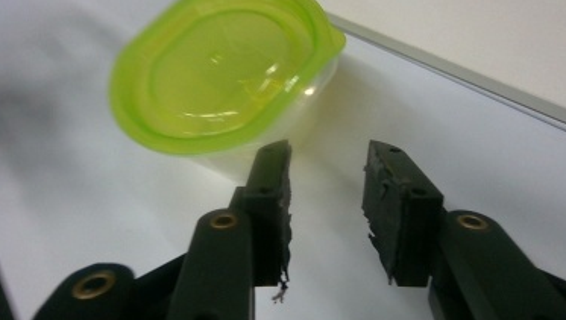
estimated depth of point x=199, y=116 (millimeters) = 146
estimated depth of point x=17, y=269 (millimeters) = 199
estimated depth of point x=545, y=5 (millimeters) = 174
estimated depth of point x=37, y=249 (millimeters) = 202
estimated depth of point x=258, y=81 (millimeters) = 148
